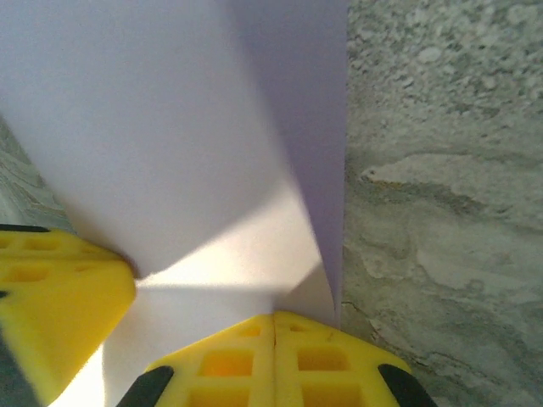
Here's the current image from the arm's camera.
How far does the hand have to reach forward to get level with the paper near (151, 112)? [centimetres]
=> 2.7 centimetres.
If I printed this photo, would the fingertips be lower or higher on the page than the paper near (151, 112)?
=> The fingertips are lower in the photo.
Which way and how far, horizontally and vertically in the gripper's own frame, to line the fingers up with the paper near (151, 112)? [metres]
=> The gripper should go 0.036 metres left and 0.055 metres up.
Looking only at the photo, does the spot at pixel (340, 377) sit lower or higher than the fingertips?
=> In the photo, the spot at pixel (340, 377) appears lower than the fingertips.
